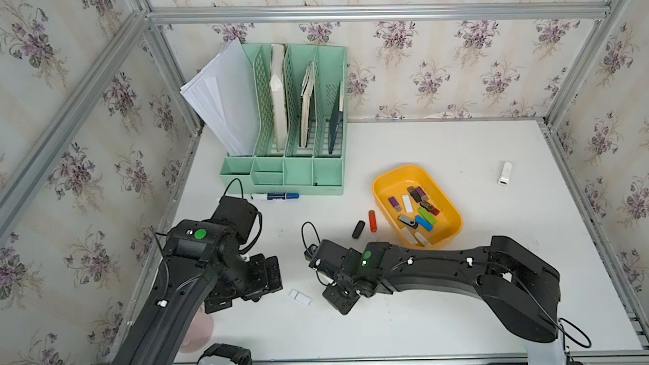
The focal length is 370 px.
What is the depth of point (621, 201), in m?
0.974
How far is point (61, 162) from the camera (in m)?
0.722
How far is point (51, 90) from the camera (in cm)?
70.1
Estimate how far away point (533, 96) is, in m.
1.215
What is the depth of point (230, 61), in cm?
99.1
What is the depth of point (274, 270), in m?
0.675
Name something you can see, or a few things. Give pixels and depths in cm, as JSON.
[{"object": "white usb drive", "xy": [302, 299], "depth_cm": 86.0}, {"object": "white paper stack", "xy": [223, 93], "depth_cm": 97.2}, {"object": "green desk file organizer", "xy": [300, 137], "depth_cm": 112.6}]
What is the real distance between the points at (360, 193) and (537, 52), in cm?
66.4
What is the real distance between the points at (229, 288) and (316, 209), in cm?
46.5
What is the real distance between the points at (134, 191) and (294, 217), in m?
0.407
